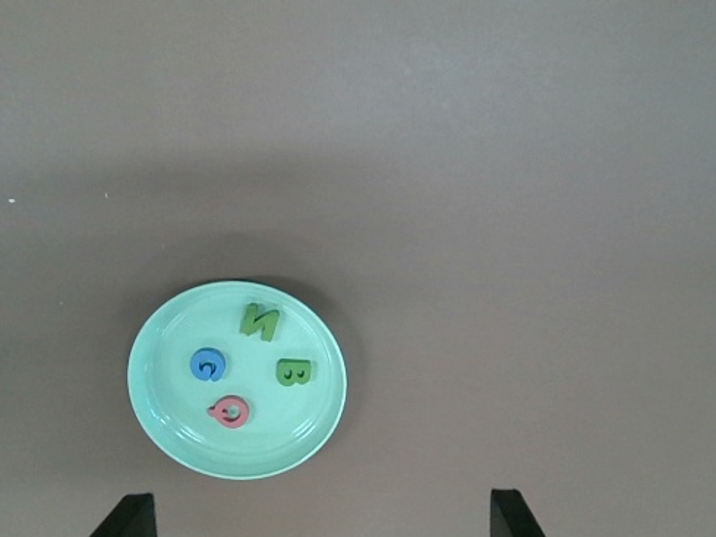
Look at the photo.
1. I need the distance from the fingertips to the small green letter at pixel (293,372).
approximately 0.374 m
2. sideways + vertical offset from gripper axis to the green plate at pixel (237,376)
0.102 m to the left; 0.061 m down
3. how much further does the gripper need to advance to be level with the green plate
approximately 0.371 m
